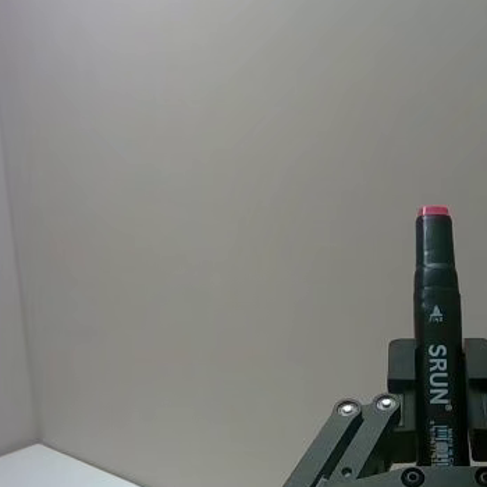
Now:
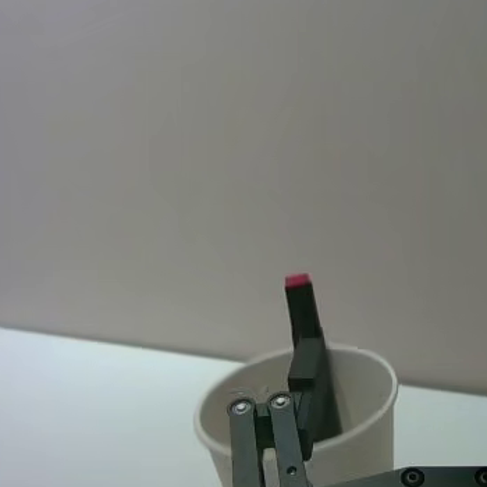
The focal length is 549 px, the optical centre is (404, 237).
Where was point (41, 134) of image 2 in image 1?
[186, 298]
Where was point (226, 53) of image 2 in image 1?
[364, 234]
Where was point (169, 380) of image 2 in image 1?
out of view
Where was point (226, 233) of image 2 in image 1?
hidden
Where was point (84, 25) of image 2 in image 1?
[234, 201]
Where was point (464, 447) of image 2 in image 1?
out of view
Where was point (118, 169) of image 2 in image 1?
[250, 340]
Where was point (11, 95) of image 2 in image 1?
[167, 260]
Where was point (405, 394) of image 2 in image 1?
out of view
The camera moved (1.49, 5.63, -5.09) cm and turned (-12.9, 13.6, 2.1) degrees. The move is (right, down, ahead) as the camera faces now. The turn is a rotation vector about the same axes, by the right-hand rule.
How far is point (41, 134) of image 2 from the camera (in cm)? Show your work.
In image 1: (186, 298)
Lens distortion: too large to triangulate
Estimated depth ≈ 53.0 cm
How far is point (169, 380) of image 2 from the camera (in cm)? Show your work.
In image 1: out of view, so can't triangulate
Estimated depth ≈ 49.5 cm
